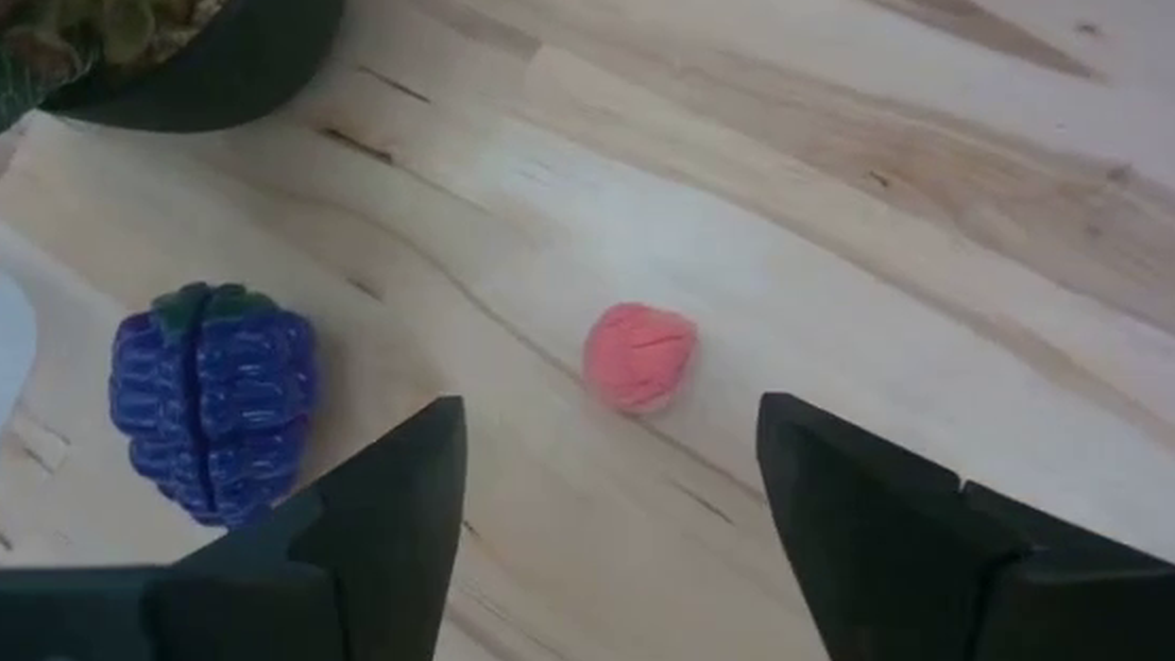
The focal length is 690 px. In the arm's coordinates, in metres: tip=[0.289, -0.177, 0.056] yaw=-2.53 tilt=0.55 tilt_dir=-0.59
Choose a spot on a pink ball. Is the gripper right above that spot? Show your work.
Pink ball: at (642, 339)
Spot straight below the gripper: (648, 414)
Gap right in the image ≈ -0.001 m
Gap up in the image ≈ 0.018 m
Image right, in the arm's axes = (cos(yaw), sin(yaw)) = (cos(-2.53), sin(-2.53)) = (-0.819, -0.574)
Image up, in the arm's axes = (-sin(yaw), cos(yaw)) = (0.574, -0.819)
Move = gap right × image right + gap up × image up = -0.001 × (-0.819, -0.574) + 0.018 × (0.574, -0.819) = (0.011, -0.014) m
Target = tip + move = (0.289, -0.177) + (0.011, -0.014) = (0.300, -0.191) m
Distance to move = √(0.011² + (-0.014)²) = 0.018 m
Lined up (within 0.02 m)? 0.018 < 0.02, so yes
